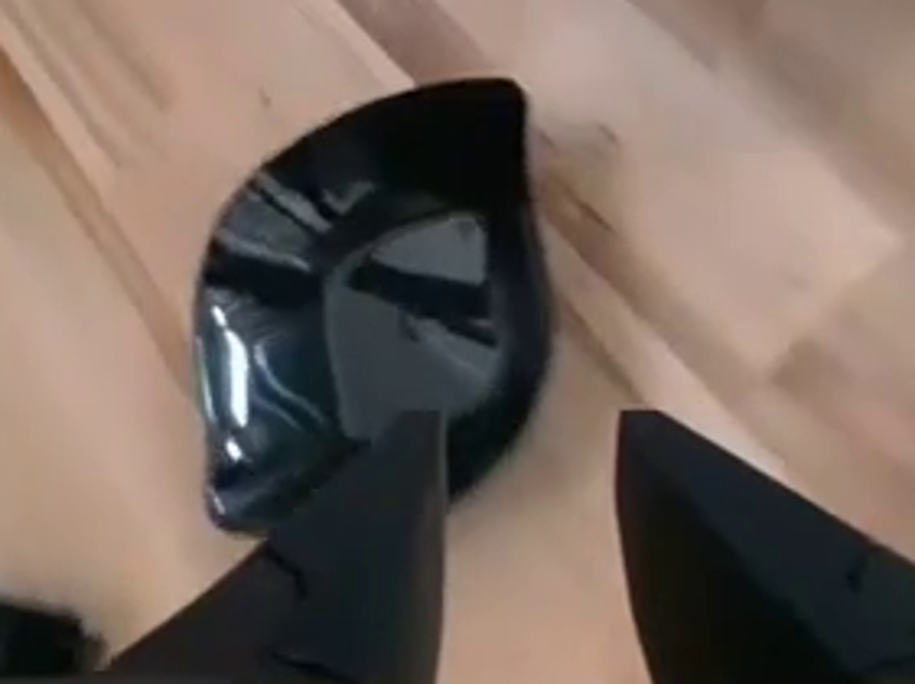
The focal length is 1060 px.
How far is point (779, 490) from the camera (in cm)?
8.4
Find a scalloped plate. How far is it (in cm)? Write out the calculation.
Pixel: (372, 317)
Endpoints: (195, 328), (544, 285)
Size in the image = √((544 - 195)² + (328 - 285)²) = 352 px
True size ≈ 7.0 cm
Depth = focal length · true size / size in the image = 1060 · 7.0 / 352 = 21.1 cm
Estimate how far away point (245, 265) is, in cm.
20.3
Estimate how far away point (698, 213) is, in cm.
20.2
